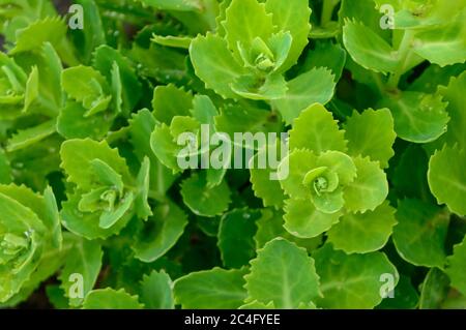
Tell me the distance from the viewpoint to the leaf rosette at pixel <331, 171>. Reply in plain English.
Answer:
The scene depth at the leaf rosette at pixel <331, 171> is 69.3 centimetres.
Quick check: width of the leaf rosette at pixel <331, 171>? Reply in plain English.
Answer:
To grasp the leaf rosette at pixel <331, 171>, the gripper must open about 8.8 centimetres.
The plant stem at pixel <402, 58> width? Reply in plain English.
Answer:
Edge to edge, the plant stem at pixel <402, 58> spans 0.6 centimetres.
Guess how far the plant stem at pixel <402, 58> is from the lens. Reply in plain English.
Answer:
Seen from the camera, the plant stem at pixel <402, 58> lies at a depth of 72.4 centimetres.
